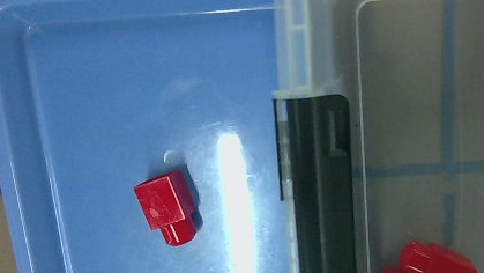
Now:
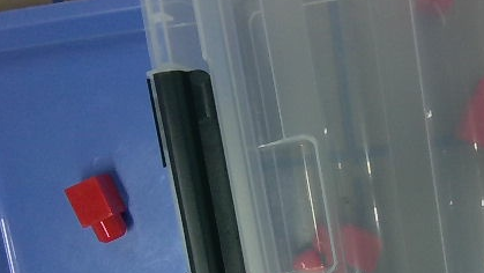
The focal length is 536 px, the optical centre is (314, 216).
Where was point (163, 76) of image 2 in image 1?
[299, 103]
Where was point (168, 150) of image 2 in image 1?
[291, 182]
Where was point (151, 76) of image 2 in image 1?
[281, 98]
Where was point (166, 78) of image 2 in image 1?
[303, 105]
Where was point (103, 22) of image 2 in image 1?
out of view
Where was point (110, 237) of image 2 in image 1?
[179, 241]
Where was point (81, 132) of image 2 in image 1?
[151, 120]
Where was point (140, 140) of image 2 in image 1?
[216, 135]
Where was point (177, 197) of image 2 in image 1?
[298, 239]
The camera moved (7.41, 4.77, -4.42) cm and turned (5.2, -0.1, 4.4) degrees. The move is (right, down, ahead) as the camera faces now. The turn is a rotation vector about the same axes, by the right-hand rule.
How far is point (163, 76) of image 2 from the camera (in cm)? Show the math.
In image 1: (299, 103)
Lens distortion: small
Without the rotation = (299, 103) rotated by (-5.2, 0.1, -4.4) degrees = (294, 154)
Shift in x = 294 - 163 = 131 px
Pixels from centre = 294 - 314 = -20 px
Depth = (focal length * move right - pixels from centre * move ahead) / shift = (536 * 7.41 - (-20) * (-4.42)) / 131 = (3971.76 - 88.4) / 131 = 3883.36 / 131 = 29.6 cm
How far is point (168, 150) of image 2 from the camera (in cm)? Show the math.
In image 1: (291, 182)
Lens distortion: small
Without the rotation = (291, 182) rotated by (-5.2, 0.1, -4.4) degrees = (291, 232)
Shift in x = 291 - 168 = 123 px
Pixels from centre = 291 - 314 = -23 px
Depth = (focal length * move right - pixels from centre * move ahead) / shift = (536 * 7.41 - (-23) * (-4.42)) / 123 = (3971.76 - 101.66) / 123 = 3870.1 / 123 = 31.5 cm
